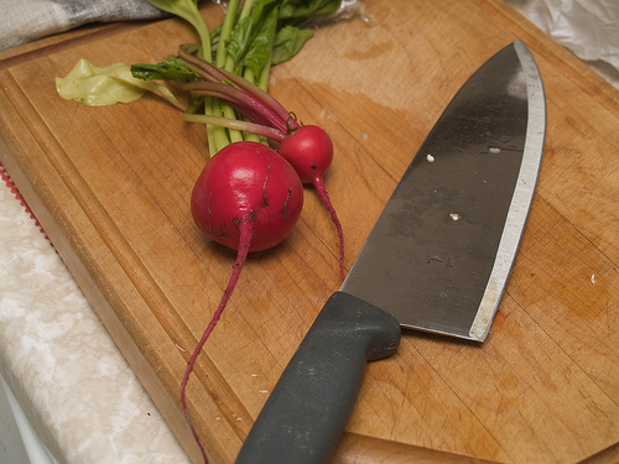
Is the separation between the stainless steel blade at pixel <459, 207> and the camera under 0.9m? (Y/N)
Y.
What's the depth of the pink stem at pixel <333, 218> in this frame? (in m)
Around 0.496m.
